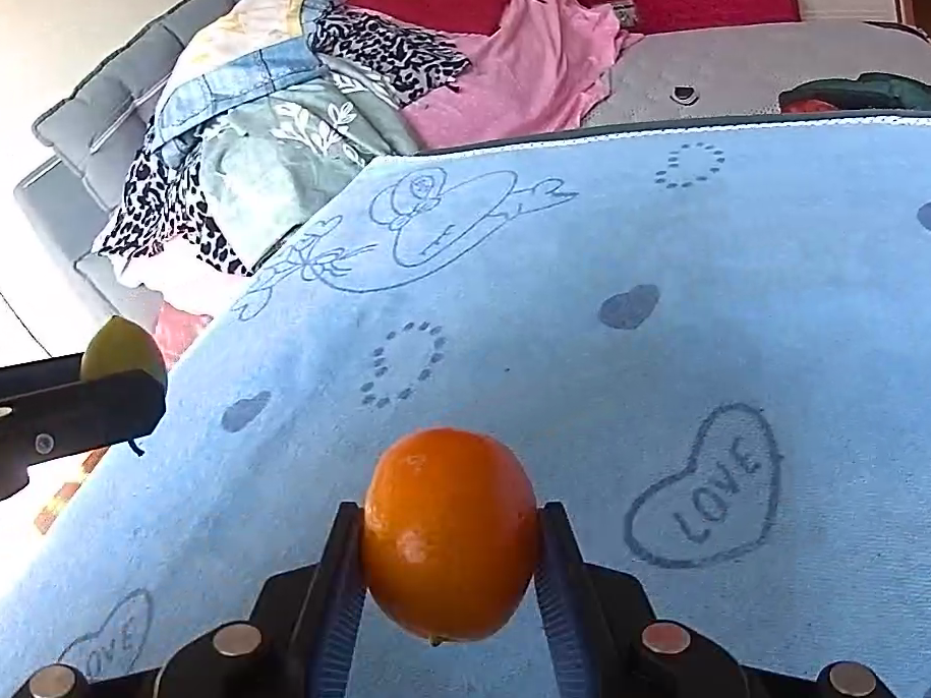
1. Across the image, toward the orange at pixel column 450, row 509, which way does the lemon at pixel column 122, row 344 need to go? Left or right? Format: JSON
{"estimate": "right"}
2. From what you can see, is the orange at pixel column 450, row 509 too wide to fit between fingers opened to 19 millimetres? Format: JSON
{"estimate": true}
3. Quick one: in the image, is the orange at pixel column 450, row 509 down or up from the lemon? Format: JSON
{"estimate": "down"}
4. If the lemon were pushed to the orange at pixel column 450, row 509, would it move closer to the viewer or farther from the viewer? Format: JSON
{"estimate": "closer"}
